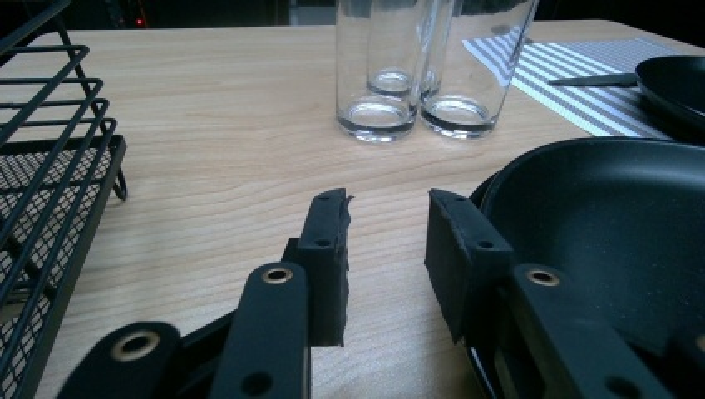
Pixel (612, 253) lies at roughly 160 mm from the camera.
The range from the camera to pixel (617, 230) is 169 mm.
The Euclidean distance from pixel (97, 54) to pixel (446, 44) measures 336 mm.
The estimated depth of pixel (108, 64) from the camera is 331 mm.
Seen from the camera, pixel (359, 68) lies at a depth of 218 mm.
